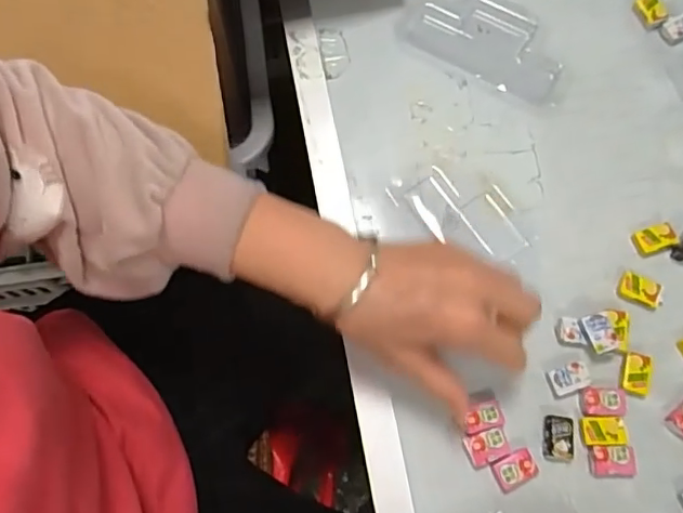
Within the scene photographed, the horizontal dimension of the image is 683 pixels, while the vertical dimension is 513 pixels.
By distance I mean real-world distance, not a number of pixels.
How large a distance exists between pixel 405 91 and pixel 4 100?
28.4 centimetres

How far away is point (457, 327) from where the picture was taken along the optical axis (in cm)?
32.4

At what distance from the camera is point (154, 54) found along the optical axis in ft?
1.28

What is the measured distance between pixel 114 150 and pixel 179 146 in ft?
0.12

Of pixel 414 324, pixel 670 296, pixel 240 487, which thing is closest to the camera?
pixel 414 324

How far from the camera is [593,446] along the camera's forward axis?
388 mm

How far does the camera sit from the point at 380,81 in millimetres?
471

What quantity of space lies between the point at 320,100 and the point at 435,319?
22.3cm

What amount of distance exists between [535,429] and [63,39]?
1.312 ft

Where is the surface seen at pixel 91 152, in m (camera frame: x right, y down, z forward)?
(-0.129, -0.054, 0.305)

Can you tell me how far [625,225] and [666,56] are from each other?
0.498 feet

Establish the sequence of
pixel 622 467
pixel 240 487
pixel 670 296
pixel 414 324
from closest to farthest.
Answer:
pixel 414 324 → pixel 622 467 → pixel 670 296 → pixel 240 487

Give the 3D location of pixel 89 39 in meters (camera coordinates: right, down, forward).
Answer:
(-0.166, -0.143, 0.388)

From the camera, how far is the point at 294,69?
0.47 metres

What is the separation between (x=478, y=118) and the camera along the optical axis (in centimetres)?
46.4

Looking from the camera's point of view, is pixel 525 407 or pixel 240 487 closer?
pixel 525 407

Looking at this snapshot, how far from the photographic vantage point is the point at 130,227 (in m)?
0.31

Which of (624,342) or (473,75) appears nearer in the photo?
(624,342)

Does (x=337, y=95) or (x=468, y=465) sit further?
(x=337, y=95)

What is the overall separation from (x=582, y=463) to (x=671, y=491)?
54 millimetres

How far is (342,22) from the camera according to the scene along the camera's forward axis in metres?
0.49

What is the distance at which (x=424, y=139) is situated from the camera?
0.46 meters

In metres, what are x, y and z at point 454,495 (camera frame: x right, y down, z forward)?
(0.070, 0.149, 0.383)
